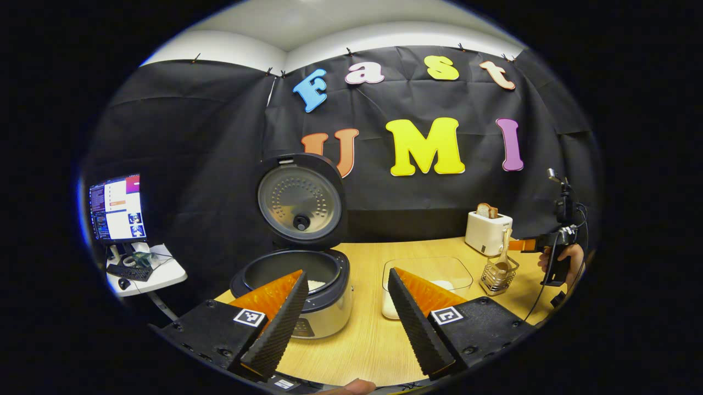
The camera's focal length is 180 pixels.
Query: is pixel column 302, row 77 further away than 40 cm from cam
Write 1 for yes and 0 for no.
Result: 1
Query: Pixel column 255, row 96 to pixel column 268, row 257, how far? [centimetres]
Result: 110.5
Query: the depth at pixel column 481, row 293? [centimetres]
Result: 28.3
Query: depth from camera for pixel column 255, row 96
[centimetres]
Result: 81.2
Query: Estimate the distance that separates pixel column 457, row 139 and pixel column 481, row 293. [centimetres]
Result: 66.9
